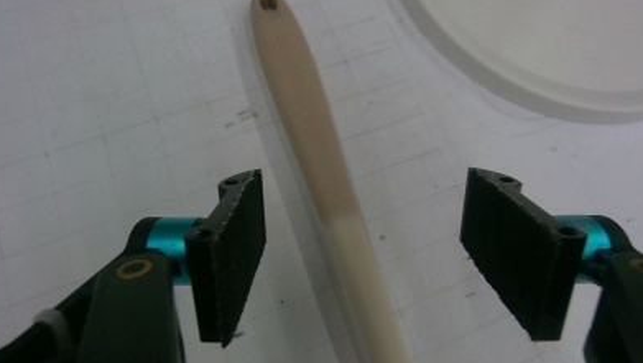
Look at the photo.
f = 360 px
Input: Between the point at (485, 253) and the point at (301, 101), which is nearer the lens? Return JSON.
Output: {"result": "point at (485, 253)"}
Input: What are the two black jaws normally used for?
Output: They are used for gripping and picking things up.
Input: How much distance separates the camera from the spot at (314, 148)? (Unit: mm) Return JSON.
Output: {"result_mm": 148}
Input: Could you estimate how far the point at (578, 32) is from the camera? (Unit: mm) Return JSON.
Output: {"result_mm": 178}
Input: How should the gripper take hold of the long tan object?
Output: Close the jaws gently on its two long sides, so that it is held across its narrow width.
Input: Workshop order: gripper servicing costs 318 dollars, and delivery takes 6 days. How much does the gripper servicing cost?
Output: The gripper servicing costs 318 dollars.
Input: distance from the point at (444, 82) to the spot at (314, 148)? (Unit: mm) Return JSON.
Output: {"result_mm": 79}
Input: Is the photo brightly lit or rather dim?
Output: It is rather dim, with soft, greyish light.
